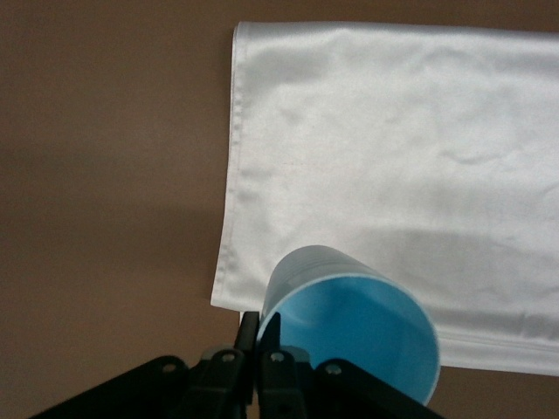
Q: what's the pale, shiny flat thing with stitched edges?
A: it's a piece of white satiny cloth.
Q: Figure out whether the spot at 175,340 or the spot at 484,44 is nearer the camera.
A: Going with the spot at 484,44.
Q: How far is the spot at 152,324 from me, looking through this camera, in meters?
A: 0.404 m.
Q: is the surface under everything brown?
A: yes, it's brown
Q: the depth at the cup at 349,324, in meters?
A: Close to 0.201 m.
Q: checking depth order, the spot at 153,356 or the spot at 456,17 nearer the camera?
A: It's the spot at 456,17.
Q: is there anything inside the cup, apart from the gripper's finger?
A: no, it looks empty
